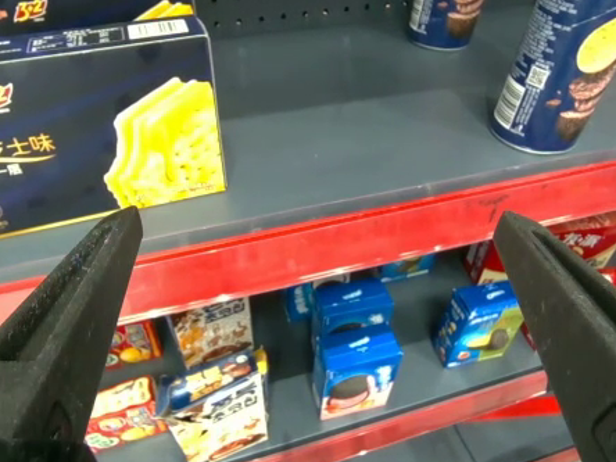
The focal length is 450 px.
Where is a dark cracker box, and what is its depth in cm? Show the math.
Position in the image: (47, 126)
Endpoints: (33, 35), (54, 225)
Size in the image = √((54 − 33)² + (225 − 35)²) = 191 px
True size ≈ 10.6 cm
Depth = focal length × true size ÷ size in the image = 450 × 10.6 ÷ 191 = 25.0 cm
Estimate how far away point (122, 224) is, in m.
0.115
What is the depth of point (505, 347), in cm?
64.9
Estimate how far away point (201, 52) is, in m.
0.238
